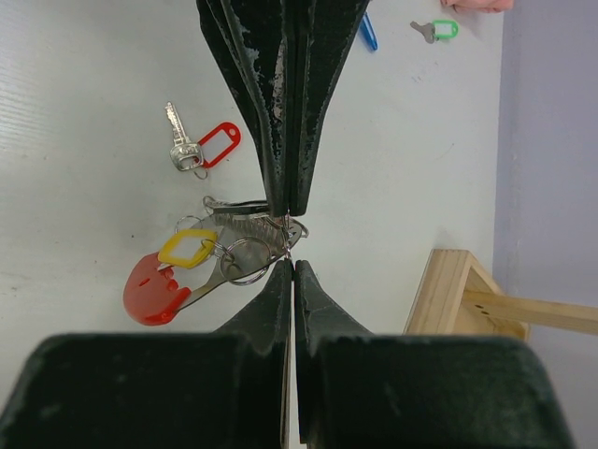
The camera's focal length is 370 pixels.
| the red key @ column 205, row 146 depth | 29.0 centimeters |
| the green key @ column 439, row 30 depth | 50.3 centimeters |
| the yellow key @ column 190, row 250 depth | 18.1 centimeters |
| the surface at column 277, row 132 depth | 10.4 centimeters |
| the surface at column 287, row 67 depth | 9.2 centimeters |
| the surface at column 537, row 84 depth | 61.5 centimeters |
